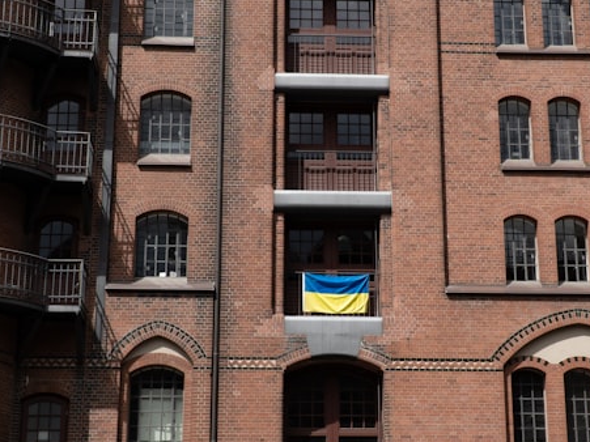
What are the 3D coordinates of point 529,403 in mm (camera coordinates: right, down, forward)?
(5249, 4089, 27714)

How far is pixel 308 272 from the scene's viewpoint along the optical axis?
28.5 m

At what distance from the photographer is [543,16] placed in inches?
1206

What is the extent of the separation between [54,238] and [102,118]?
3004 mm

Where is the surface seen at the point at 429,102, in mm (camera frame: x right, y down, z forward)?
(3168, -2779, 29349)

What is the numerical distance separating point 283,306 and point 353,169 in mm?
3799

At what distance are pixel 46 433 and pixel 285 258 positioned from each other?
6581 mm

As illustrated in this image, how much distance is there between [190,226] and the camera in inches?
1116

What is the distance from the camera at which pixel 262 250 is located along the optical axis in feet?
92.5

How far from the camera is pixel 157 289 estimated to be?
91.0ft

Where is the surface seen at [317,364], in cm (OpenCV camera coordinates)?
(50, 319, 2773)

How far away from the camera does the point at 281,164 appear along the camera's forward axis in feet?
95.0

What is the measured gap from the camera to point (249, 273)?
28011 millimetres

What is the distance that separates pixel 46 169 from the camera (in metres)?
27.6

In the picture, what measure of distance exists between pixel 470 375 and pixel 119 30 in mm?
11529

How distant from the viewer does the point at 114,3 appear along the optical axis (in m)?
29.9

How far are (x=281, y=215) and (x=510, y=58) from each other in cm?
679

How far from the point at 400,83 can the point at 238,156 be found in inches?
166
